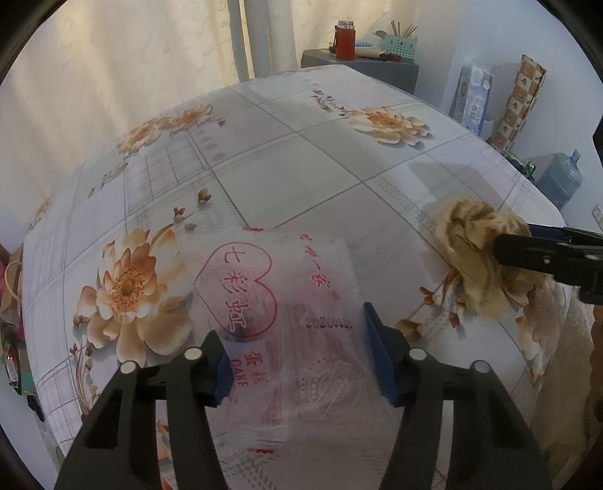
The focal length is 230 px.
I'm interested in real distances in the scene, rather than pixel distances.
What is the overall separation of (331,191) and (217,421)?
0.581ft

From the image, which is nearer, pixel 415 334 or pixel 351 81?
pixel 415 334

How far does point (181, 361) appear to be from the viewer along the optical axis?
73mm

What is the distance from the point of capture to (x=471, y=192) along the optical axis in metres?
0.18

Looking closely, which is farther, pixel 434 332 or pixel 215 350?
pixel 434 332

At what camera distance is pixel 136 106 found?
1.933ft

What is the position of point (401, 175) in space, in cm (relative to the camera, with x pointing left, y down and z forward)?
(-9.2, -7.2, 19.2)

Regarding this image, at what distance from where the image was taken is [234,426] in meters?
0.09

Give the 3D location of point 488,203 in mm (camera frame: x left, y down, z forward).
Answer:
(-191, -51, 177)

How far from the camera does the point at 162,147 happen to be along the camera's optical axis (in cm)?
23.6

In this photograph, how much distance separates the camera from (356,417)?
0.309 feet

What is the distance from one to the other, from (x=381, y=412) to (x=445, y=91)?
4.699 feet

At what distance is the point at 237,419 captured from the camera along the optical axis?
3.60 inches

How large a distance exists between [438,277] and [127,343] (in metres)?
0.22

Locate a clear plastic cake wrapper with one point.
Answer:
(297, 320)

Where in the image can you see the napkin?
(478, 255)

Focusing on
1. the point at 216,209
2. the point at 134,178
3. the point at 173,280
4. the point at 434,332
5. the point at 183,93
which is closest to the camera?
the point at 434,332

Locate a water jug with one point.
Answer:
(558,181)

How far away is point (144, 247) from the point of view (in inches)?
6.25

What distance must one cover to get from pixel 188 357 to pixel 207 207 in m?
0.13
